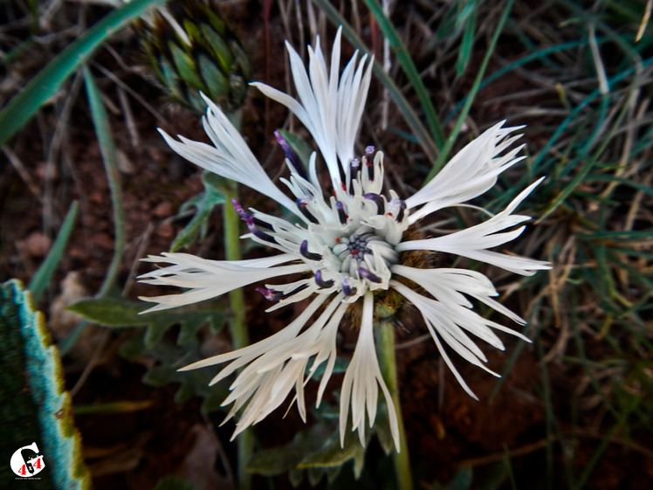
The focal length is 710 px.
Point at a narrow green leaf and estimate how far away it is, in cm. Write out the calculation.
Pixel: (110, 176)
Endpoints: (85, 66), (110, 288)
Size in the image = √((110 − 85)² + (288 − 66)²) = 223 px
Real size ≈ 3.8 cm
Depth = focal length × real size ÷ size in the image = 710 × 3.8 ÷ 223 = 12.1 cm
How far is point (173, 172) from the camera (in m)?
0.134
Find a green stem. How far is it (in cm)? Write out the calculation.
Pixel: (395, 394)
Endpoints: (382, 319), (407, 488)
Size in the image = √((407 − 382)² + (488 − 319)²) = 171 px
Real size ≈ 2.5 cm
Depth = focal length × real size ÷ size in the image = 710 × 2.5 ÷ 171 = 10.4 cm
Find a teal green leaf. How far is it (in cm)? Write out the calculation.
Pixel: (149, 320)
Endpoints: (67, 308), (221, 326)
Size in the image = √((221 − 67)² + (326 − 308)²) = 155 px
Real size ≈ 2.4 cm
Depth = focal length × real size ÷ size in the image = 710 × 2.4 ÷ 155 = 11.0 cm
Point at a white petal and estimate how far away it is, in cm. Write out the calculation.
Pixel: (208, 276)
Endpoints: (141, 281), (309, 265)
Size in the image = √((309 − 141)² + (281 − 265)²) = 169 px
Real size ≈ 2.2 cm
Depth = focal length × real size ÷ size in the image = 710 × 2.2 ÷ 169 = 9.2 cm
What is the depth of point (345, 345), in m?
0.124
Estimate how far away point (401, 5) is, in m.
0.132
